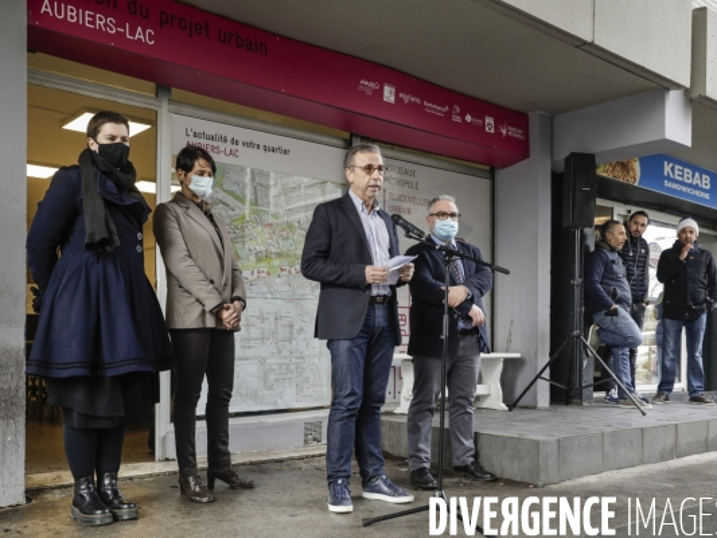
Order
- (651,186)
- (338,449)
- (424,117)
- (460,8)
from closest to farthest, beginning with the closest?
(338,449) < (460,8) < (424,117) < (651,186)

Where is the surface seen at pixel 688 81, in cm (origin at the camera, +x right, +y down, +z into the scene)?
(306, -174, 726)

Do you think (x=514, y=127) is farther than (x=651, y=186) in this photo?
No

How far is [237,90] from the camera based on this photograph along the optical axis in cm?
580

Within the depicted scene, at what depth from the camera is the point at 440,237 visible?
505cm

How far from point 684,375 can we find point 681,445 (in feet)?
17.2

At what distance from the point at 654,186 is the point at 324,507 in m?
7.03

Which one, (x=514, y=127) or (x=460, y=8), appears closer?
(x=460, y=8)

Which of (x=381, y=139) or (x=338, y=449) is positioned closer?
(x=338, y=449)

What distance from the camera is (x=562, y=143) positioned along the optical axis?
814 cm

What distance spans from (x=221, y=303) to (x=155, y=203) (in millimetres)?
1690

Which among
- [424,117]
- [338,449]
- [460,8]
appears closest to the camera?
[338,449]

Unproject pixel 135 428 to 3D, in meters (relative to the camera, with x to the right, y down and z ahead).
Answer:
(-2.02, 1.44, 7.18)

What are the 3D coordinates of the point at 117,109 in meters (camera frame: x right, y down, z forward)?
(-1.71, -1.13, 5.63)

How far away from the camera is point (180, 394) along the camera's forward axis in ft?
14.4

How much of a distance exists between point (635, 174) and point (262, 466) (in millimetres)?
6042

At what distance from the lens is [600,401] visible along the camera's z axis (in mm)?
8508

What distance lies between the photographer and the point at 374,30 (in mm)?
5925

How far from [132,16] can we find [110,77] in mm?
554

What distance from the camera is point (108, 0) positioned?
16.1 ft

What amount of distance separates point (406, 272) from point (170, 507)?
180 centimetres

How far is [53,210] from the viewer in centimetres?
383

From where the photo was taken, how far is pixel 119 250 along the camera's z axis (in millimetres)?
3948
